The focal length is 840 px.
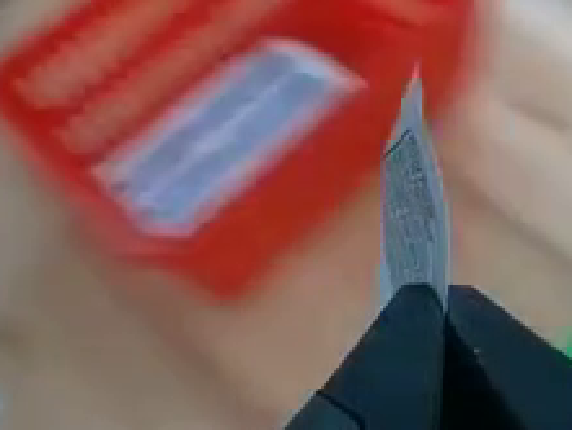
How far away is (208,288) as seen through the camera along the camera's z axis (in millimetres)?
266

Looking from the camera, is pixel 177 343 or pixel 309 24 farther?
pixel 309 24

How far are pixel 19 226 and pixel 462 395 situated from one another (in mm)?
265

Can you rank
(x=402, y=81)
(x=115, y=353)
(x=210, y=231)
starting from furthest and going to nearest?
(x=115, y=353), (x=402, y=81), (x=210, y=231)

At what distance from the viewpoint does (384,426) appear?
0.229 ft

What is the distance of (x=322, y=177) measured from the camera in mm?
267

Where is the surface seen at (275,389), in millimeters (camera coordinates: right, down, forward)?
(-2, 53, 262)

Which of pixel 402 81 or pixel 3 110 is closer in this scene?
pixel 402 81

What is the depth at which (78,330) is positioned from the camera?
0.967 feet

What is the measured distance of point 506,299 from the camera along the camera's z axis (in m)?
0.257

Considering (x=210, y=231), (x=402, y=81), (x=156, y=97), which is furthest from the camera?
(x=156, y=97)

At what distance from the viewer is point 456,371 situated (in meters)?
0.091

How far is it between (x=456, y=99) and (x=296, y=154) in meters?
0.085

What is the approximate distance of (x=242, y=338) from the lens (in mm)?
275

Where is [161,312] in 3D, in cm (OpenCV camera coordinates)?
(-4.1, 3.2, 28.9)

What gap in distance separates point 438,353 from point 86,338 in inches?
8.77

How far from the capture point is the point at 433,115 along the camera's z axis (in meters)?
0.298

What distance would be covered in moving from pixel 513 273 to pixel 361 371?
191 millimetres

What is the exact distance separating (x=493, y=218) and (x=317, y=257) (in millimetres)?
60

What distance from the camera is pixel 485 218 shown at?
0.275 meters

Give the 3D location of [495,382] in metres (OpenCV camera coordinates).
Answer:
(0.021, 0.016, 0.081)

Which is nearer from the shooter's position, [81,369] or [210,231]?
[210,231]
